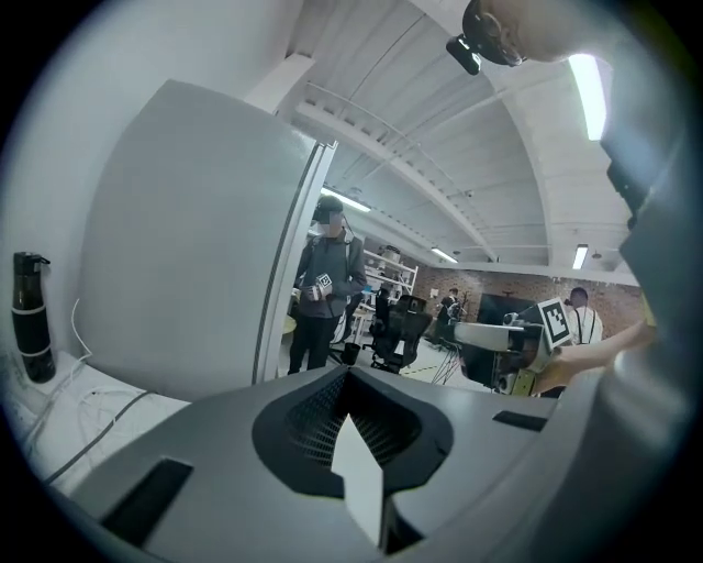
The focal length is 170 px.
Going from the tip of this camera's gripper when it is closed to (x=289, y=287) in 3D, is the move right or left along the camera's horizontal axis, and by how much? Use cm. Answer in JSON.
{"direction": "left", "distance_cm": 16.3}

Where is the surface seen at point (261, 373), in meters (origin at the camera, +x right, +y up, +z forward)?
(-0.243, -0.248, 0.388)

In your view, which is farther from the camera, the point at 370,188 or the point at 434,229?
the point at 434,229

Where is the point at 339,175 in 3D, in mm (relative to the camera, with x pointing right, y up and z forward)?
(-198, 1896, 2644)

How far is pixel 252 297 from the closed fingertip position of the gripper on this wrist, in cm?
34.9

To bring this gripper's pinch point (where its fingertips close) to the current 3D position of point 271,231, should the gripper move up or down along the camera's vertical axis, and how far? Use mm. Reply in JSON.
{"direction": "up", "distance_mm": 175}

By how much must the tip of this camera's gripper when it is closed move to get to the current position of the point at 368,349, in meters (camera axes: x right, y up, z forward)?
(0.306, -1.158, 2.762)

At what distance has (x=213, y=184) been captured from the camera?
268 millimetres

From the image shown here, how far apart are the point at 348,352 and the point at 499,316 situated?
391.1 centimetres

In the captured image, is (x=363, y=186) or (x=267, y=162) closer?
(x=267, y=162)

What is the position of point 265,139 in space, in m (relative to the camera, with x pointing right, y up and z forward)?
(-0.213, 0.356, 0.309)

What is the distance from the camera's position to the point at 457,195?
2.223 metres

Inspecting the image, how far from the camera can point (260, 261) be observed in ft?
1.185

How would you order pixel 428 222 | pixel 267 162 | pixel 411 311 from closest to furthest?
pixel 267 162 < pixel 411 311 < pixel 428 222

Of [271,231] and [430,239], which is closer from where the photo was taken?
[271,231]

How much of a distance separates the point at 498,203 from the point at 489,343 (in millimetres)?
3137

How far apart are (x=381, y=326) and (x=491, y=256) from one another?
375.9 cm

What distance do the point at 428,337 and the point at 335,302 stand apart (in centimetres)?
412.4

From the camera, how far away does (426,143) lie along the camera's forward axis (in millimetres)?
1524

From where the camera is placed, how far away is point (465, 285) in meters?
4.096

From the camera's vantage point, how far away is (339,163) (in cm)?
232.2

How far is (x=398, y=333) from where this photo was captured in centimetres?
172.7

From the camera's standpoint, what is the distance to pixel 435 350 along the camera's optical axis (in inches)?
143.17

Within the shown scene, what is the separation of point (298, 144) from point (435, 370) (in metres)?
3.409

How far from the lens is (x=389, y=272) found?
13.191 feet

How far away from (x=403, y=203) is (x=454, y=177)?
3.894 ft

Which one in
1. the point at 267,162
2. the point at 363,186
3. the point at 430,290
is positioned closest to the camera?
the point at 267,162
